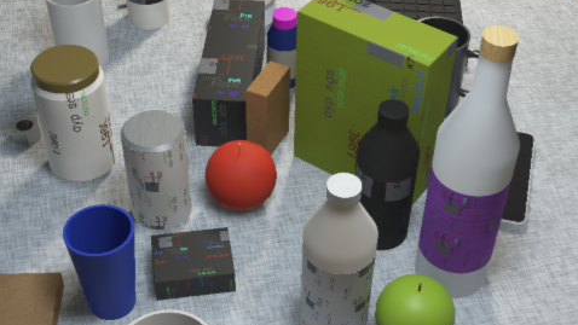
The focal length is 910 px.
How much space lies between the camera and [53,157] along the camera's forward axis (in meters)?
1.031

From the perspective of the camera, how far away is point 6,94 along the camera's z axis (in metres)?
1.166

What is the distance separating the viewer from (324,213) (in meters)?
0.792

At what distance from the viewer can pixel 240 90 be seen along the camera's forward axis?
1.063 meters

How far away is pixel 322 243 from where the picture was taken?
0.795 metres

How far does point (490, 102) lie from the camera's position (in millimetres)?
785

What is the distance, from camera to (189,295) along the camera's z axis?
929 mm
